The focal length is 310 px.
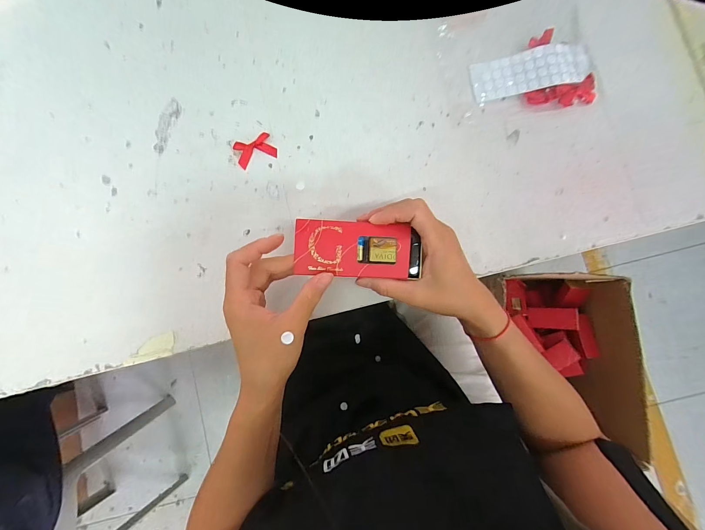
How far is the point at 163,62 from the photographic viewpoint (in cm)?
37.6

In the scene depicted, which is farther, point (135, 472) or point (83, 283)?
point (135, 472)

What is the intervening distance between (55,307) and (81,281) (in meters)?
0.039

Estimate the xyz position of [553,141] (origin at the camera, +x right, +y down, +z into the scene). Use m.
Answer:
(0.226, -0.139, 0.354)

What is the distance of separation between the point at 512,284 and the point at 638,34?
0.602 metres

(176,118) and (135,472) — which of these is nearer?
(176,118)

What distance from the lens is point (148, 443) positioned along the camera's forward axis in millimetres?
1042

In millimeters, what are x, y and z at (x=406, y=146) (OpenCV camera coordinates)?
(61, -135, 357)

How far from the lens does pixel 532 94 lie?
355 mm

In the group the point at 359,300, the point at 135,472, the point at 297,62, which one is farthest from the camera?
the point at 135,472

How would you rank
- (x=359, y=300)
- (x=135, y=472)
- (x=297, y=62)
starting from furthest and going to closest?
(x=135, y=472) > (x=297, y=62) > (x=359, y=300)

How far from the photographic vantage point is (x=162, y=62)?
0.376m

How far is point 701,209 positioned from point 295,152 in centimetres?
44.7

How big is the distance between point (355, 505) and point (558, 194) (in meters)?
0.360

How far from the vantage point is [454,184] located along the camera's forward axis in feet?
1.151

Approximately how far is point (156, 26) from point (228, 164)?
203 mm

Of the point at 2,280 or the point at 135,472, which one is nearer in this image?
the point at 2,280

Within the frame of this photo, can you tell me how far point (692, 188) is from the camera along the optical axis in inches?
13.42

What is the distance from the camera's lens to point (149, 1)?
1.269 feet

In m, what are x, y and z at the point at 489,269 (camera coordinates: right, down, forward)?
(0.147, 0.004, 0.338)

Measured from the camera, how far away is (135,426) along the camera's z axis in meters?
0.854

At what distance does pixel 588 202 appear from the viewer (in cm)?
34.6

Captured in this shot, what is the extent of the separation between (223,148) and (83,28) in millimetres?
238
